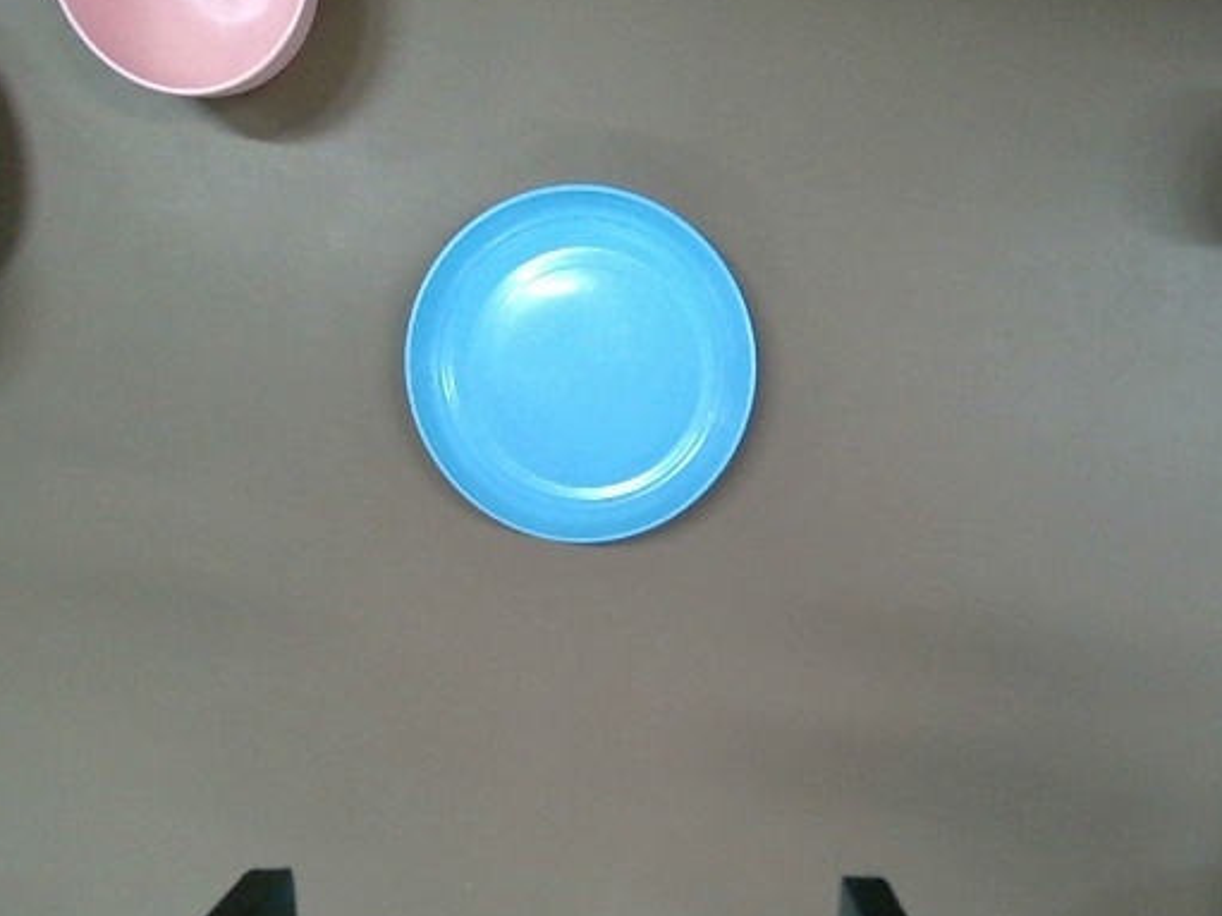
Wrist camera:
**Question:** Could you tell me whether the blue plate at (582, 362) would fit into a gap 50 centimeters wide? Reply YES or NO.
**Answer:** YES.

